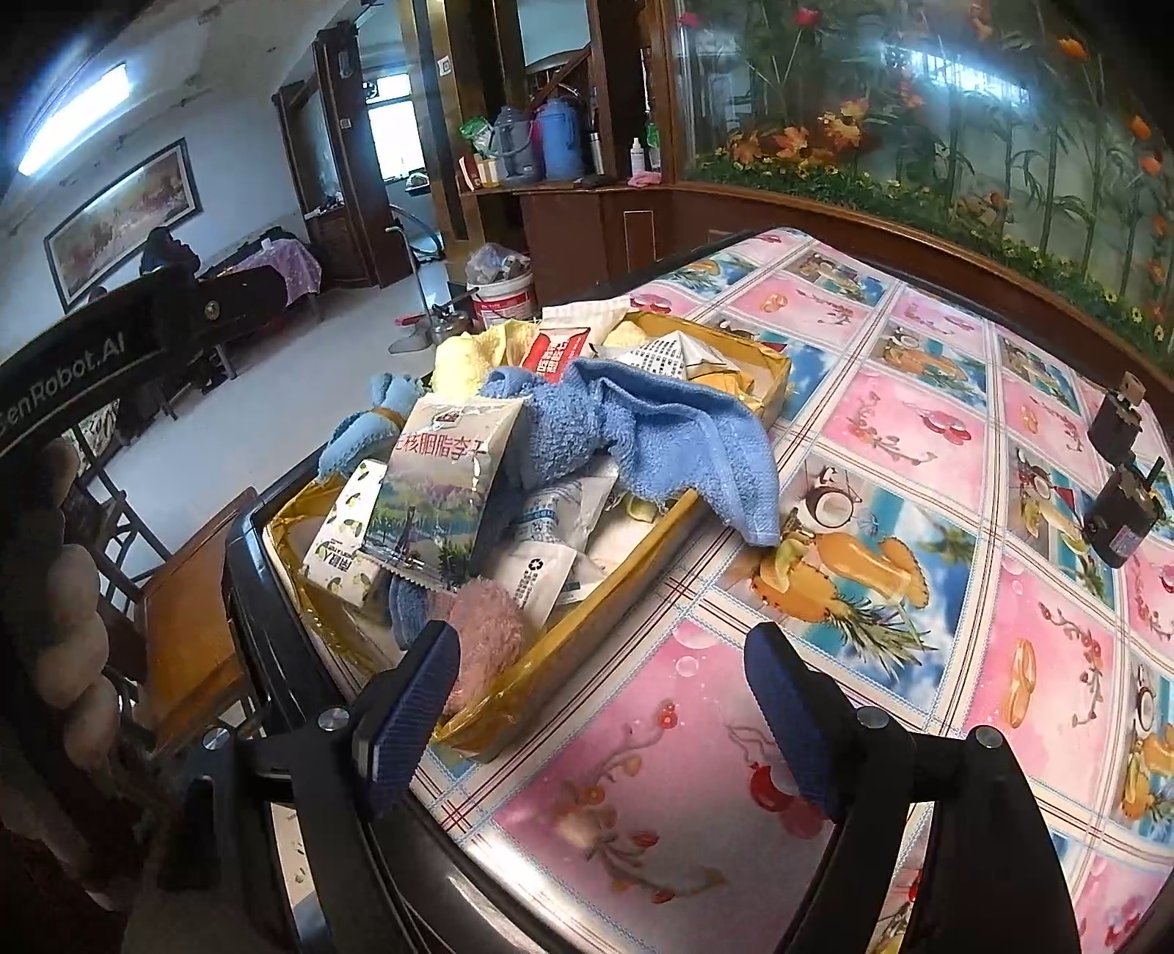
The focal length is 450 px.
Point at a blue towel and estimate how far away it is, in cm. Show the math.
Pixel: (661, 434)
Endpoints: (622, 490), (652, 373)
Apparent size = √((652 - 622)² + (490 - 373)²) = 121 px
Real size ≈ 5.9 cm
Distance = focal length · real size / apparent size = 450 · 5.9 / 121 = 21.9 cm
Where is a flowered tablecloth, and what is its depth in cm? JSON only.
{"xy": [918, 456], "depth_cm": 25.9}
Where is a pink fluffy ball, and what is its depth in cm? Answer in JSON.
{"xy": [485, 639], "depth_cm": 14.6}
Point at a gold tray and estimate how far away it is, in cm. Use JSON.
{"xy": [514, 705], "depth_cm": 14.4}
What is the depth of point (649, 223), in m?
1.35
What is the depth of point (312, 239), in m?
3.30
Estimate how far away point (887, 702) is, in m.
0.16
